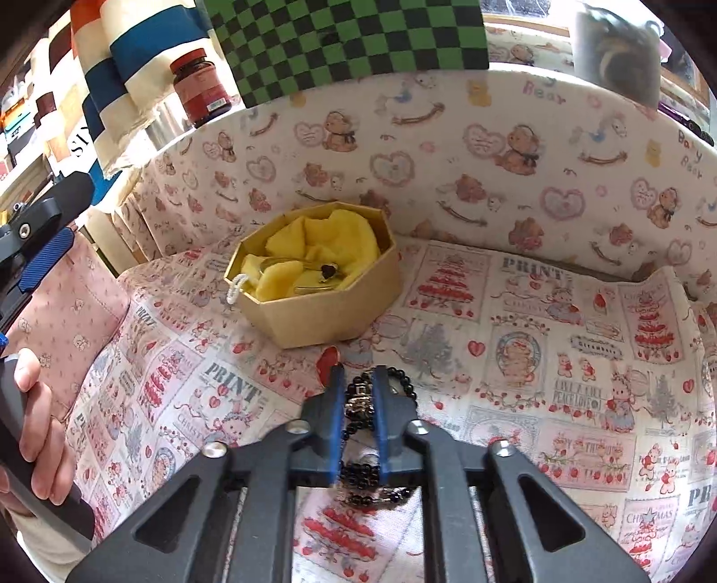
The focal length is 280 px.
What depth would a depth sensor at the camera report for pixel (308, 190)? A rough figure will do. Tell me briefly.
The camera is separated from pixel (308, 190) by 9 in.
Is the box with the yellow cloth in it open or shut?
Open
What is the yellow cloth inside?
The yellow cloth is inside a tan, angular-sided box.
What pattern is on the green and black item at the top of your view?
A checkered pattern
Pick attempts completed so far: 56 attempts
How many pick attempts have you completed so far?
I have completed 56 pick attempts so far.
